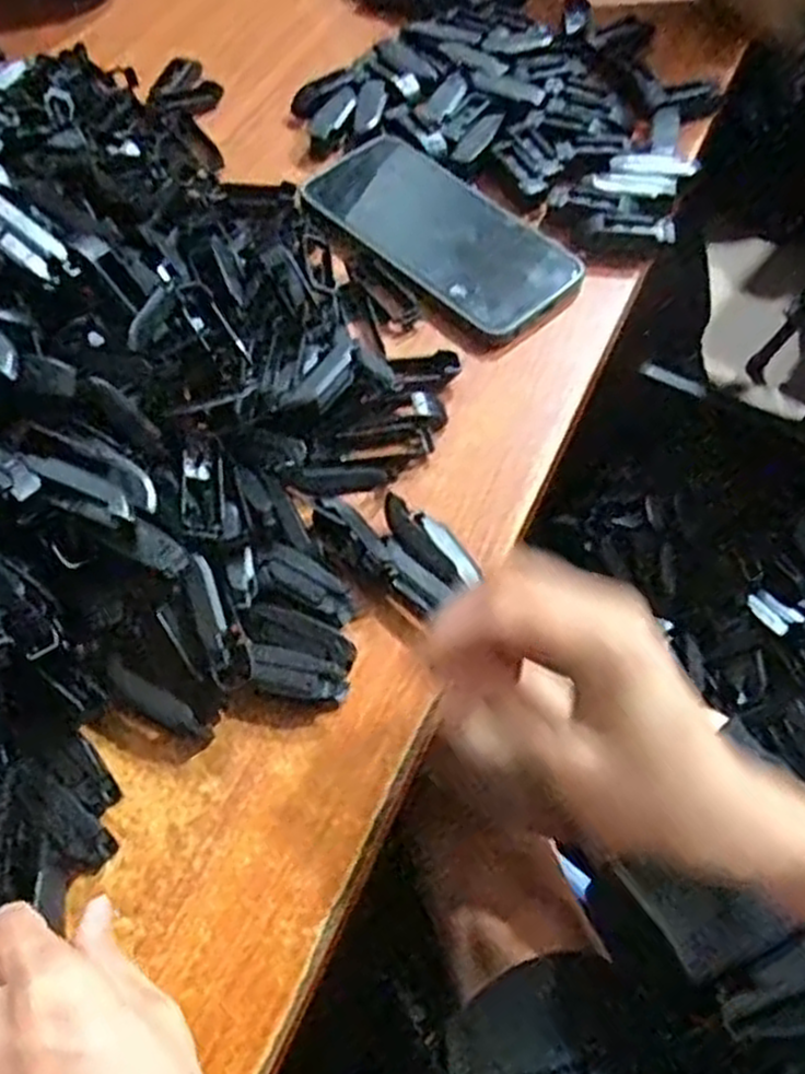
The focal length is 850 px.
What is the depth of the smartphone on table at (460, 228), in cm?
49.0
